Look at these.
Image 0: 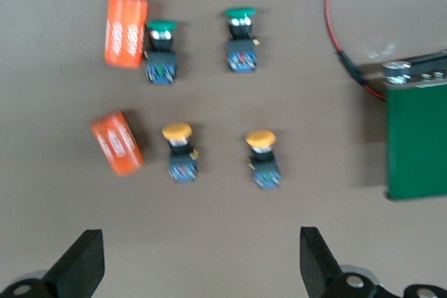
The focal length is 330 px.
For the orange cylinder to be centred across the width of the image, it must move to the right.
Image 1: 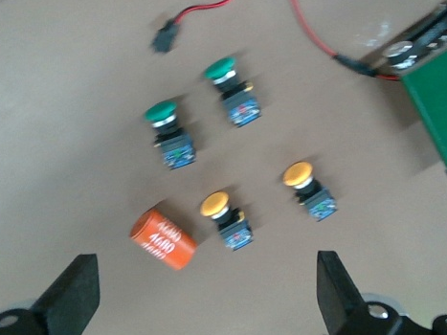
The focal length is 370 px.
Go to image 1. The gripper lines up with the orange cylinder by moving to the left.
